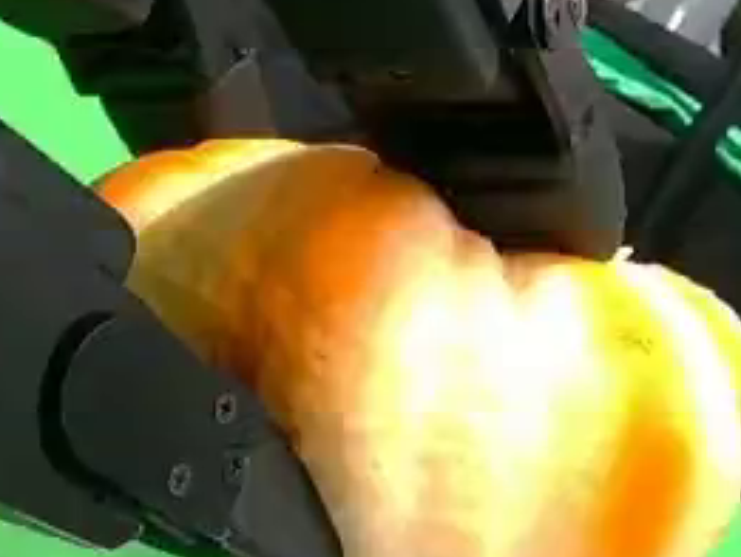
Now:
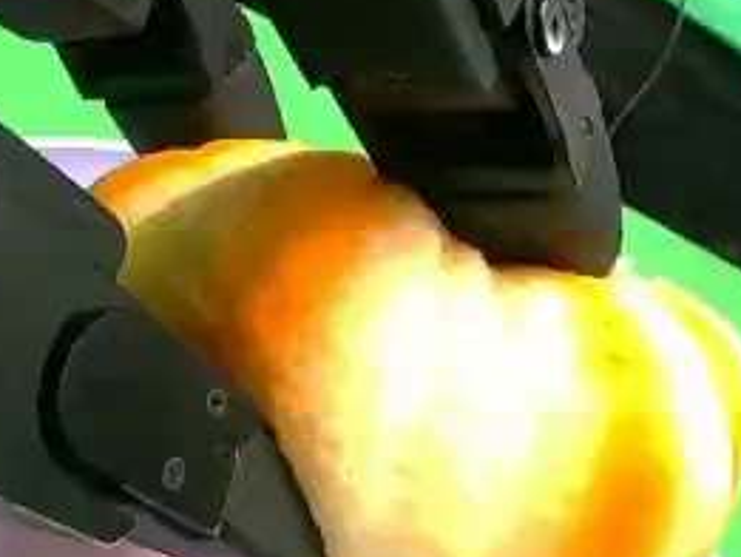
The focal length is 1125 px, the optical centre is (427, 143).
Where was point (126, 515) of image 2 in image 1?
on the gripper
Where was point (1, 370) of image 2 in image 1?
on the gripper
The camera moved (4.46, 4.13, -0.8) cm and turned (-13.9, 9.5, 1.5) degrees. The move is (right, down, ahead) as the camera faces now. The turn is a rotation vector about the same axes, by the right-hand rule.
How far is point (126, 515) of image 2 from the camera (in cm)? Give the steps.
In image 1: it moves with the camera, so can't triangulate
Depth by eye ~ 10.3 cm
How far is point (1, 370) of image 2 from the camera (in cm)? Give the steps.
In image 1: it moves with the camera, so can't triangulate
Depth by eye ~ 9.2 cm
